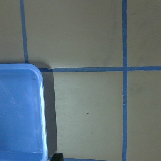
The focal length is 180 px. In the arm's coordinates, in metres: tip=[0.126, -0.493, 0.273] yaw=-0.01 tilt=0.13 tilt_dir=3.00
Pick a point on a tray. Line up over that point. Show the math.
Tray: at (10, 115)
Where the gripper would land: (123, 104)
Error right in the picture: about -0.299 m
Error up in the picture: about -0.028 m
Picture right, in the arm's axes = (cos(yaw), sin(yaw)) = (cos(-0.01), sin(-0.01)) = (1.000, -0.010)
Picture up, in the arm's axes = (-sin(yaw), cos(yaw)) = (0.010, 1.000)
Move = error right * picture right + error up * picture up = -0.299 * (1.000, -0.010) + (-0.028) * (0.010, 1.000) = (-0.299, -0.025) m
New position = tip + move = (0.126, -0.493) + (-0.299, -0.025) = (-0.173, -0.518) m
Distance to move = sqrt((-0.299)^2 + (-0.025)^2) = 0.300 m
Lined up to begin with (within 0.02 m)? 0.300 >= 0.02, so no
